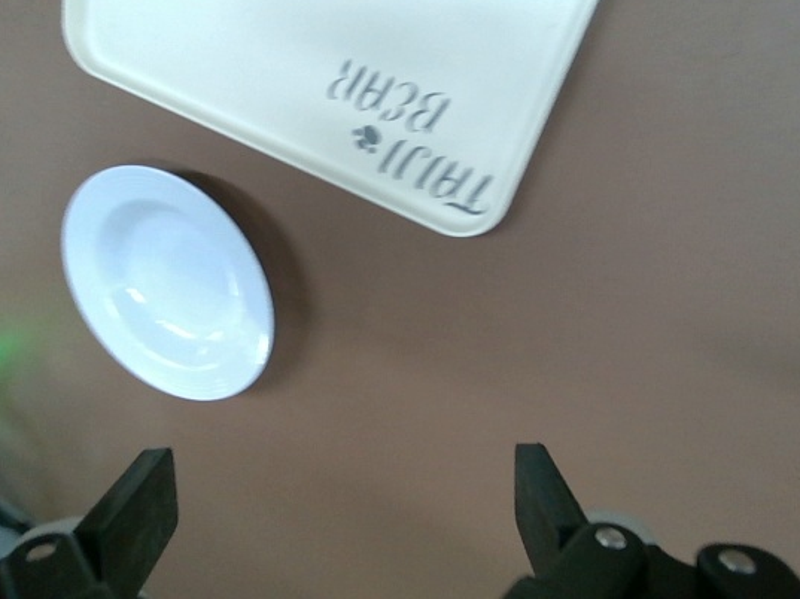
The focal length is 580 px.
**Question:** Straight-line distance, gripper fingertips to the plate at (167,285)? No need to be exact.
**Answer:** 41 centimeters.

